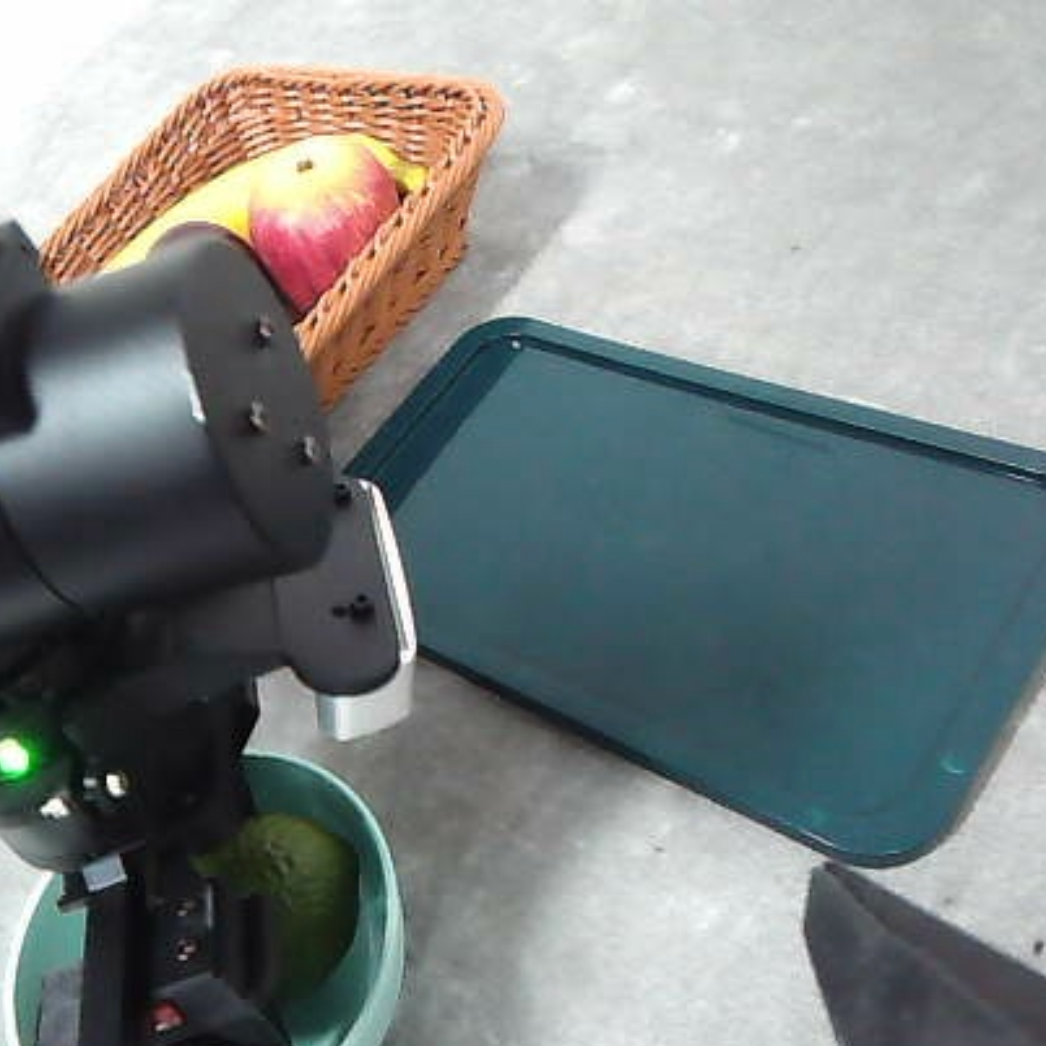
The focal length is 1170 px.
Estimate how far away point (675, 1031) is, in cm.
33.4
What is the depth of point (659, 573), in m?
0.42
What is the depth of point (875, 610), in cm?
38.8
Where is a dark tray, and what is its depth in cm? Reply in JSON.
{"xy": [797, 599], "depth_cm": 40.0}
